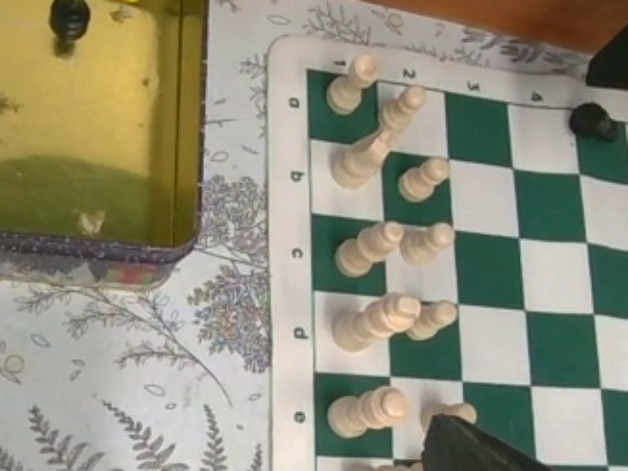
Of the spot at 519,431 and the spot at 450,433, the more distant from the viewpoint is the spot at 519,431.
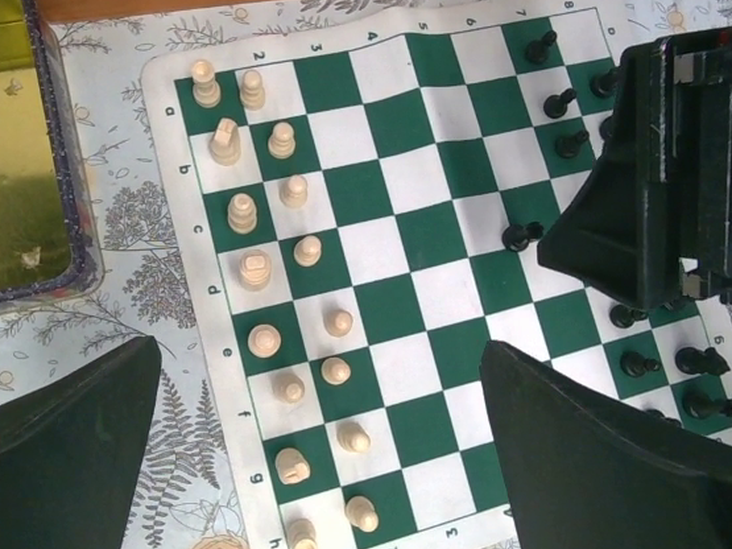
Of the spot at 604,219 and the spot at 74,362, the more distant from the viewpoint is the spot at 74,362.
